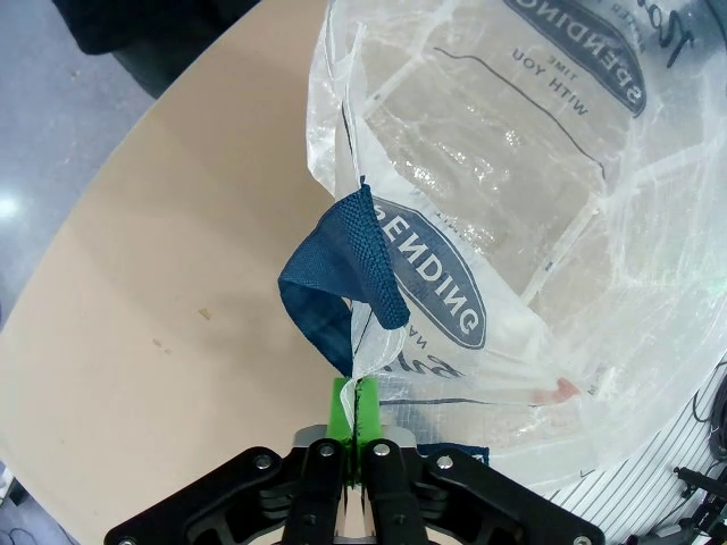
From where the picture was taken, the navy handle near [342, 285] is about thirteen centimetres away.
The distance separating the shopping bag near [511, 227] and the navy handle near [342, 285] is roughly twenty-eight centimetres.
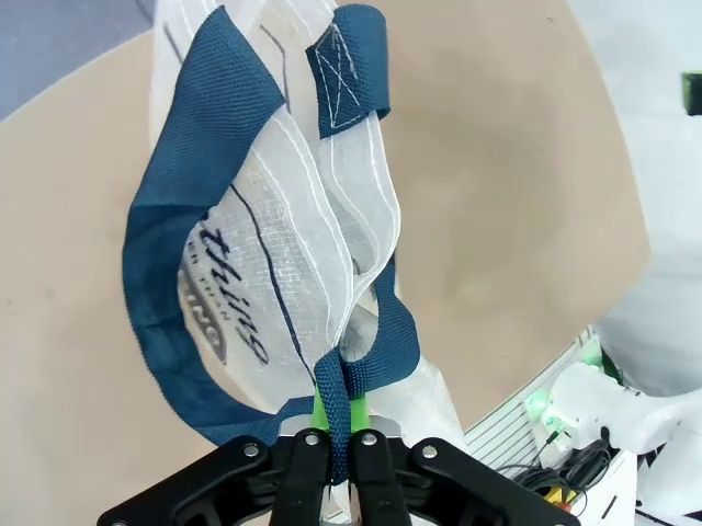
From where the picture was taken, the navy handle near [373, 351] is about thirteen centimetres away.
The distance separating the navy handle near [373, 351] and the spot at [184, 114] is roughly ten centimetres.
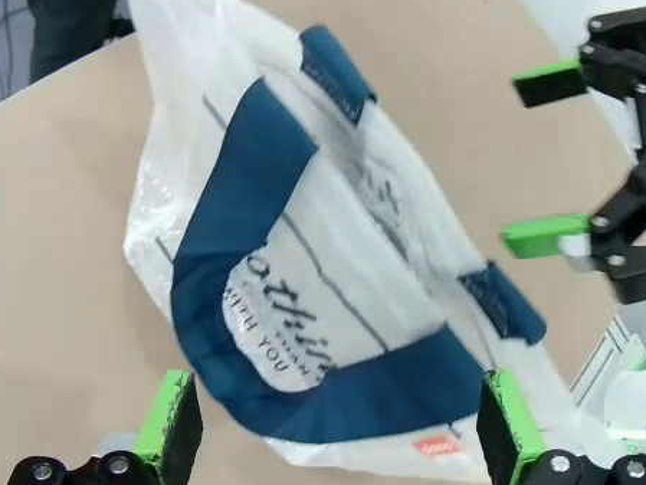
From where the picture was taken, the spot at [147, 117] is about forty-five centimetres away.
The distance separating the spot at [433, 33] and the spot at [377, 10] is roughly eight centimetres.
